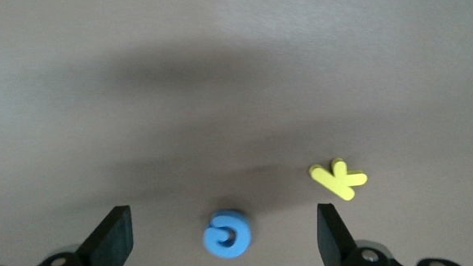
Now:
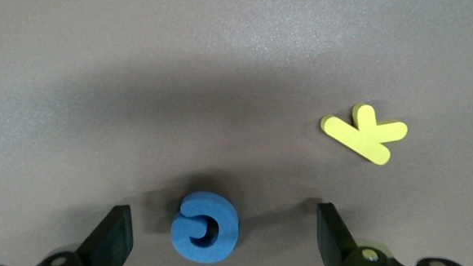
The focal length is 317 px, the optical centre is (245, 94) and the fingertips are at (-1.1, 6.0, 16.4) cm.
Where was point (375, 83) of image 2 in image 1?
[348, 145]
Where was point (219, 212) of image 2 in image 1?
[237, 225]
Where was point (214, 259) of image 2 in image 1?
[233, 254]
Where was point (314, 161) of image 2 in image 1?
[303, 195]
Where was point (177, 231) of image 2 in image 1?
[208, 236]
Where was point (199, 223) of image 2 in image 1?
[223, 231]
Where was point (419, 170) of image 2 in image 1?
[373, 205]
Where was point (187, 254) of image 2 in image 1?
[215, 250]
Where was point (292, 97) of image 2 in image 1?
[289, 148]
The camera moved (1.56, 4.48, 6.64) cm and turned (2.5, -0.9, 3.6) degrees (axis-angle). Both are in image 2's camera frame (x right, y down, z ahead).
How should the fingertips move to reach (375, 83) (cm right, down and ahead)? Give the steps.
Same point in image 1: (348, 145)
Lens distortion: small
Corrected for the turn = (348, 145) rotated by (-2.5, 0.9, -3.6) degrees = (358, 153)
Disparity in y = 153 − 83 = 70 px
Pixels from centre = 153 − 94 = 59 px
Depth = (focal length × move down − pixels from centre × move ahead) ÷ disparity = (317 × 4.48 − 59 × 6.64) ÷ 70 = (1420.16 − 391.76) ÷ 70 = 1028.4 ÷ 70 = 14.7 cm
Right of the camera = (x − centre x) × depth ÷ focal length = (375 − 245) × 14.7 ÷ 317 = 6.0 cm
Down from the camera = (y − centre y) × depth ÷ focal length = (83 − 94) × 14.7 ÷ 317 = -0.5 cm
Offset = (right, down, depth) − fingertips = (6.0, -0.5, 14.7) − (-1.1, 6.0, 16.4) = (7.1, -6.5, -1.7) cm
Between the fingers? no
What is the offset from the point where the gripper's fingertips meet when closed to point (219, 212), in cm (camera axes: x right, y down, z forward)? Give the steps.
Same point in image 1: (237, 225)
Lens distortion: small
Corrected for the turn = (237, 225) rotated by (-2.5, 0.9, -3.6) degrees = (251, 242)
Disparity in x = 251 − 219 = 32 px
Pixels from centre = 251 − 245 = 6 px
Depth = (focal length × move right − pixels from centre × move ahead) ÷ disparity = (317 × 1.56 − 6 × 6.64) ÷ 32 = (494.52 − 39.84) ÷ 32 = 454.68 ÷ 32 = 14.2 cm
Right of the camera = (x − centre x) × depth ÷ focal length = (219 − 245) × 14.2 ÷ 317 = -1.2 cm
Down from the camera = (y − centre y) × depth ÷ focal length = (212 − 94) × 14.2 ÷ 317 = 5.3 cm
Offset = (right, down, depth) − fingertips = (-1.2, 5.3, 14.2) − (-1.1, 6.0, 16.4) = (-0.1, -0.7, -2.2) cm
Between the fingers? yes
